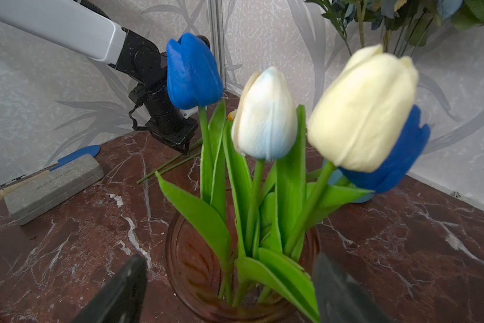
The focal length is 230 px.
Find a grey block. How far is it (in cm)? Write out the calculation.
Position in the image: (54, 186)
Opposite edges: (46, 174), (61, 202)
Size in pixels = √((61 - 46)² + (202 - 174)²) = 32 px
Actual size ≈ 6.6 cm
Depth = focal length · actual size / size in pixels = 230 · 6.6 / 32 = 47.4 cm
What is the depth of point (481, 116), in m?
0.400
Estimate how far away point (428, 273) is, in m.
0.329
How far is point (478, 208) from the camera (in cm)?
42.1
